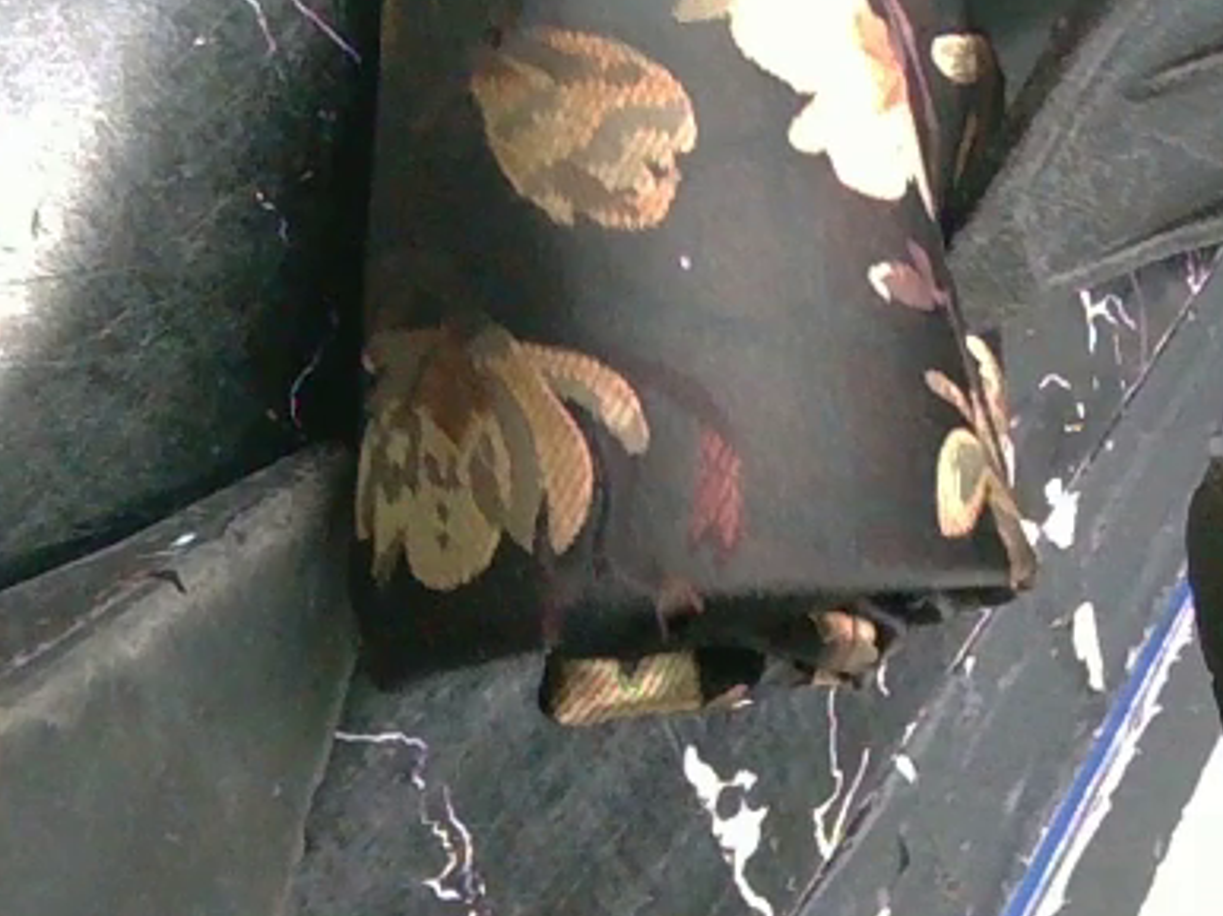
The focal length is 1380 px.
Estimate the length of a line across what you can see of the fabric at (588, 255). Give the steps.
Actual span ≈ 5.4 cm
Opposite edges: (371, 270), (943, 231)
Apparent span = √((943 − 371)² + (270 − 231)²) = 573 px
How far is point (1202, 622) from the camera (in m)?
0.14
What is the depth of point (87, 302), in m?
0.13
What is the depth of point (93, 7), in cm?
12.7
